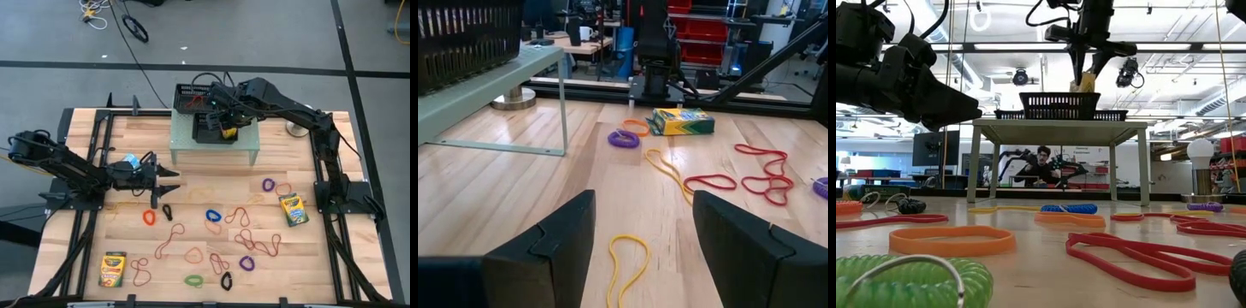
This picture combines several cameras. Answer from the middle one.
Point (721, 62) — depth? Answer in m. Around 3.662 metres.
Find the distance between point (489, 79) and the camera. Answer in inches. Around 8.1 inches.
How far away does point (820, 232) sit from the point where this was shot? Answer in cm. Around 29.7 centimetres.
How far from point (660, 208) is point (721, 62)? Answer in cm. Around 378.4 centimetres.
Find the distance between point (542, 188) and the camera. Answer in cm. Around 34.3 centimetres.
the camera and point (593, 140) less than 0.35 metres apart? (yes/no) No.
